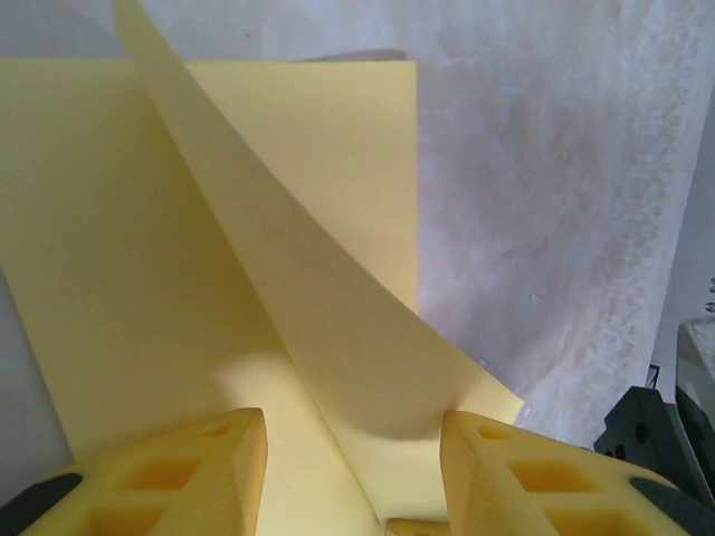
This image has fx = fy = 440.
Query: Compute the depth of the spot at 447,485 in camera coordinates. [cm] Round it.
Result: Close to 9 cm.
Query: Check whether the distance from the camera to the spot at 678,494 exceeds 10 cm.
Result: No
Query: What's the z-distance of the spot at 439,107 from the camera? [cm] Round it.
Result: Close to 13 cm.
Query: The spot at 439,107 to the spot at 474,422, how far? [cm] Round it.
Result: My estimate is 9 cm.
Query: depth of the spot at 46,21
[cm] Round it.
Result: The camera is 6 cm from the spot at 46,21.
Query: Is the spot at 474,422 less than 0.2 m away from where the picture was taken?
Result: Yes
